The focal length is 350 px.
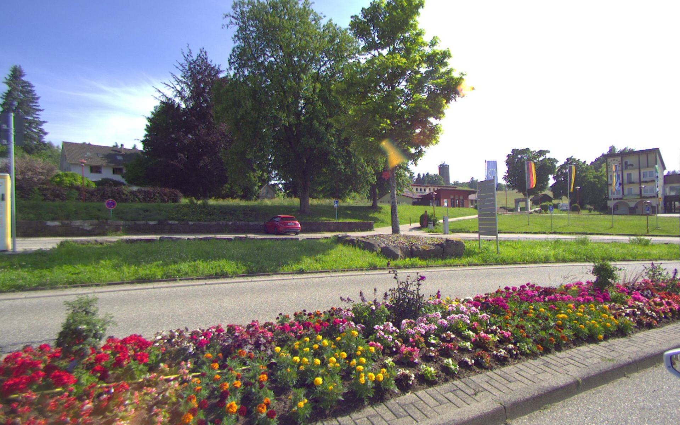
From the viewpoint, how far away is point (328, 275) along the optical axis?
8.96m

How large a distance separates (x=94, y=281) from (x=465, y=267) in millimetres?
9614

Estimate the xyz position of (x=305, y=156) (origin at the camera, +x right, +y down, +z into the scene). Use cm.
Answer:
(-366, -552, 3425)

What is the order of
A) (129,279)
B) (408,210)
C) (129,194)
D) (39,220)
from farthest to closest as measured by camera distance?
(408,210) → (129,194) → (39,220) → (129,279)

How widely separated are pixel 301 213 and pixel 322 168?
5376 mm

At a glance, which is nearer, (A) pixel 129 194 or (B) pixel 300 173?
(B) pixel 300 173

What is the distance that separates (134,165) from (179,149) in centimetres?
1044

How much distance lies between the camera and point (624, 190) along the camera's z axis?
238ft

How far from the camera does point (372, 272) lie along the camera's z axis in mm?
9440

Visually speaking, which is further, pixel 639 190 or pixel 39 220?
pixel 639 190

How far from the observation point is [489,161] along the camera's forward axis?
39727 millimetres

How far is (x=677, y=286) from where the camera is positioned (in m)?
6.19

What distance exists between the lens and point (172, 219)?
2651 cm

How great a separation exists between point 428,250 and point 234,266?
6190 millimetres

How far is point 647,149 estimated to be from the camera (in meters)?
69.4

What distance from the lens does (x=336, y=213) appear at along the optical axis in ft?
126

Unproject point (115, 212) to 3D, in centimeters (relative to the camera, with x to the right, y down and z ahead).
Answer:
(-1690, -20, 2596)

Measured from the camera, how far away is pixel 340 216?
3648 cm

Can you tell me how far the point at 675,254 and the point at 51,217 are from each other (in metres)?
32.5

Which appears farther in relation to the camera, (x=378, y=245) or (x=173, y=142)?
(x=173, y=142)

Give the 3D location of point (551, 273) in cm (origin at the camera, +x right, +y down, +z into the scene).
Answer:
(591, 158, 984)

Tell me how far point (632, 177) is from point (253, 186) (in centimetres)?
7642

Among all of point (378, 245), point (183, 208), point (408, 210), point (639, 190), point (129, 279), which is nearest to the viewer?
point (129, 279)
